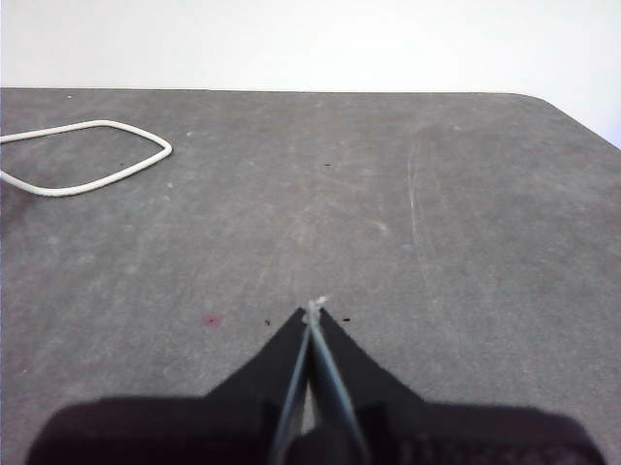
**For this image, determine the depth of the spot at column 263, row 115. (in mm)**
The camera is 621 millimetres from the spot at column 263, row 115.

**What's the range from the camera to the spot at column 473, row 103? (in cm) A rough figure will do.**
Maybe 69 centimetres.

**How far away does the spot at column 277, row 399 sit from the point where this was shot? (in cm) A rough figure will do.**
8 centimetres.

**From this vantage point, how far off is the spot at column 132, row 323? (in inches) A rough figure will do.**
Depth: 11 inches.

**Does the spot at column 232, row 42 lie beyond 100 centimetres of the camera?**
Nope.

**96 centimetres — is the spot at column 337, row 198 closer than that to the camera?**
Yep.

